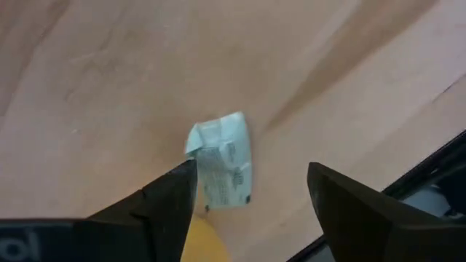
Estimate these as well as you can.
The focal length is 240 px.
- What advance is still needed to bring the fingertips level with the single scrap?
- 0.9 centimetres.
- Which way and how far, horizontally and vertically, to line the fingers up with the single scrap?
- 1.7 centimetres to the left, 0.1 centimetres up.
